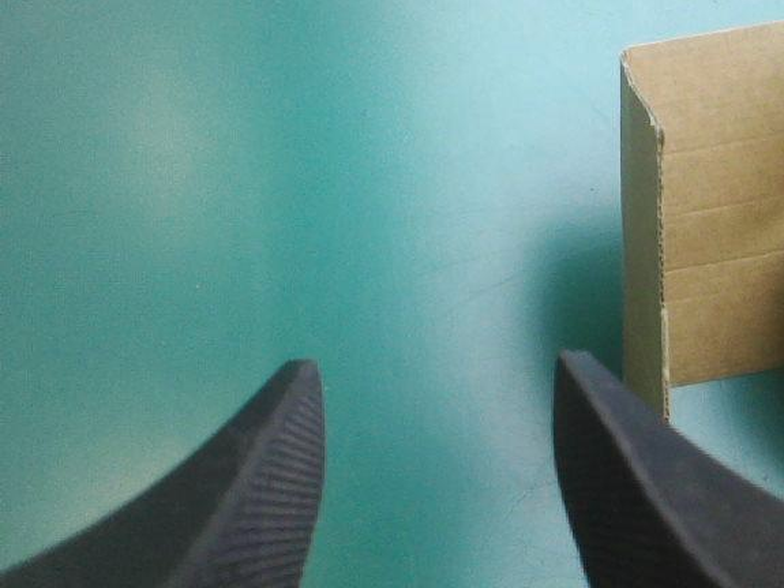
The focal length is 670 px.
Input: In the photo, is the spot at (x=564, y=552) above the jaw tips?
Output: No.
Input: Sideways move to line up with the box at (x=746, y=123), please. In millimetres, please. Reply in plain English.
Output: The side offset from the fingertips to the box at (x=746, y=123) works out to 128 mm to the right.
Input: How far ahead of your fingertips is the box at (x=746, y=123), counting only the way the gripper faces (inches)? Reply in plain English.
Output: Along the gripper's pointing direction, the box at (x=746, y=123) lies ahead of the fingertips by 6.7 in.
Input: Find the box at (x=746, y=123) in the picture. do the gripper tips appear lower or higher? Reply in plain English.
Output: The gripper tips are lower in the picture.
